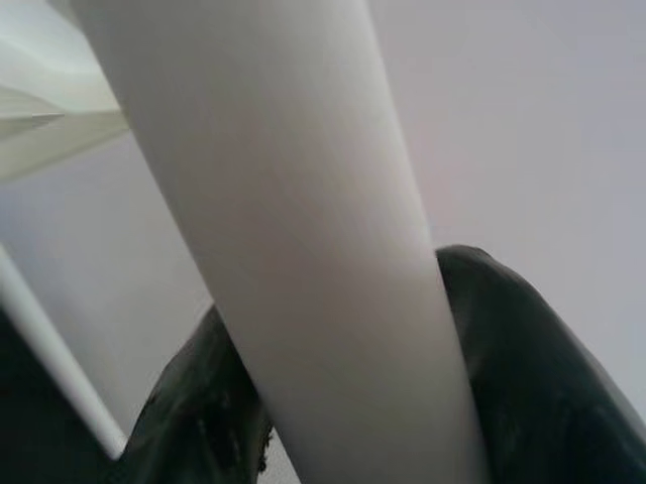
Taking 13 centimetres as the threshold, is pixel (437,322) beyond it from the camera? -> no
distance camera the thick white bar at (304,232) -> approx. 5.6 centimetres
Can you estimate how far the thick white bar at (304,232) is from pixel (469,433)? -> approx. 4.1 centimetres
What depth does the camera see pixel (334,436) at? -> approx. 6.3 centimetres
